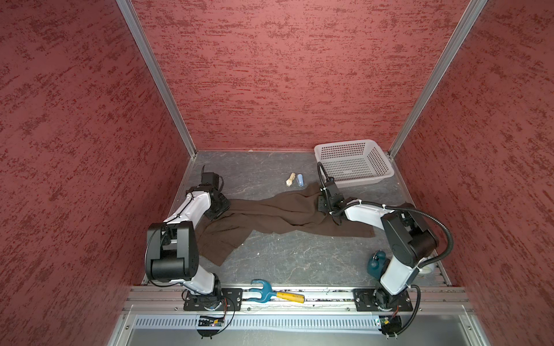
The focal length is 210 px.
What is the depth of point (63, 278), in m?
0.54
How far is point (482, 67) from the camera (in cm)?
71.8
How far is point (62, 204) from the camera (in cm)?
53.1
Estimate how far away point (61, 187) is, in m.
0.53
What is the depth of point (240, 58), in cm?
85.7
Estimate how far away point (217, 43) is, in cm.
81.7
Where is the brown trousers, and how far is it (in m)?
(296, 210), 0.964 m
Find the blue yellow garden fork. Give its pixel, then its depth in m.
(266, 289), 0.770 m
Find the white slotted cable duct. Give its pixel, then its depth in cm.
(303, 323), 71.5 cm
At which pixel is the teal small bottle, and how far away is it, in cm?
(375, 265), 76.1 cm
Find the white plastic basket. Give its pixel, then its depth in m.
(351, 163), 1.179 m
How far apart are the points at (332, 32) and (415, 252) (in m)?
0.78
